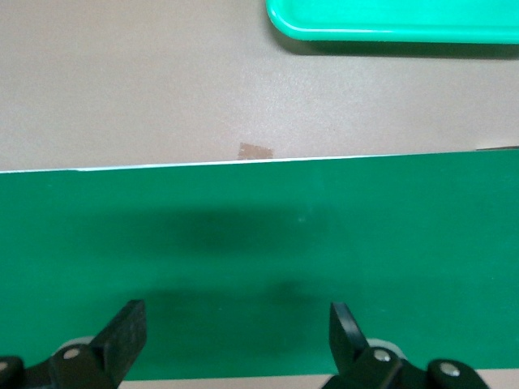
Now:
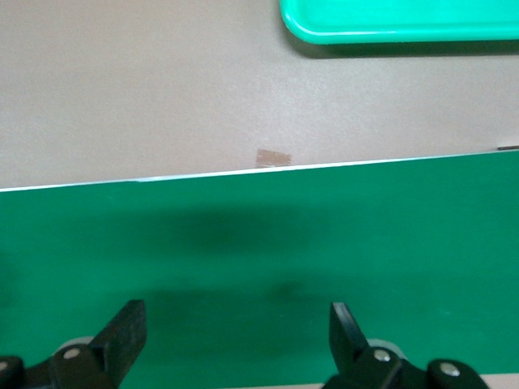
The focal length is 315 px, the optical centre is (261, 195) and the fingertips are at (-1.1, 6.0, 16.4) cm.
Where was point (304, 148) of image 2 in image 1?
[286, 144]
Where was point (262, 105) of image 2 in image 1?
[246, 99]
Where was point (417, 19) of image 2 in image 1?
[400, 20]
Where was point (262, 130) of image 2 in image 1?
[245, 124]
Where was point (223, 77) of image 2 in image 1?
[208, 69]
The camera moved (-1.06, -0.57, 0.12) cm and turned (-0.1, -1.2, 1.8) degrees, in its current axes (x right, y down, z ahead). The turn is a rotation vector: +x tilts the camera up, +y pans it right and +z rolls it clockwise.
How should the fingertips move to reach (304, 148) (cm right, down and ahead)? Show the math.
Match in image 1: (286, 144)
Lens distortion: small
With the camera's turn undone = (286, 144) rotated by (0.1, 1.2, -1.8) degrees = (291, 142)
Shift in x = 291 - 304 = -13 px
Pixels from centre = 291 - 261 = 30 px
Depth = (focal length × move right - pixels from centre × move ahead) / shift = (315 × (-1.06) - 30 × 0.12) / (-13) = (-333.9 - 3.6) / (-13) = -337.5 / (-13) = 26.0 cm
Right of the camera = (x - centre x) × depth / focal length = (304 - 261) × 26.0 / 315 = 3.5 cm
Down from the camera = (y - centre y) × depth / focal length = (148 - 195) × 26.0 / 315 = -3.9 cm
From the fingertips = (right, down, depth) - fingertips = (3.5, -3.9, 26.0) - (-1.1, 6.0, 16.4) = (4.6, -9.9, 9.6) cm
Between the fingers? no
